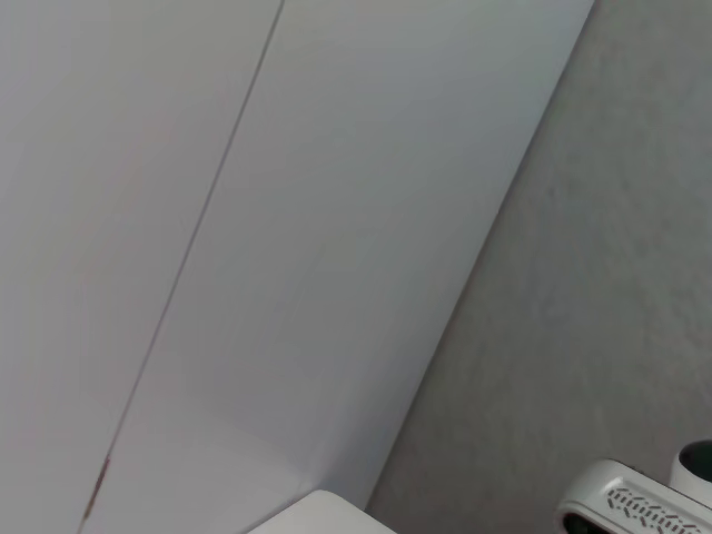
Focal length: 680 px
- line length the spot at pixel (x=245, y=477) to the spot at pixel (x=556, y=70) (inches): 30.8
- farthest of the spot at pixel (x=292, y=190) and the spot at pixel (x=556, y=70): spot at pixel (x=556, y=70)
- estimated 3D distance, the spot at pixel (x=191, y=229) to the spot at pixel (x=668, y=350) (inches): 35.2
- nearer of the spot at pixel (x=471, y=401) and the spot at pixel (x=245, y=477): spot at pixel (x=245, y=477)
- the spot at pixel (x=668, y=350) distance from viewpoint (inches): 42.3
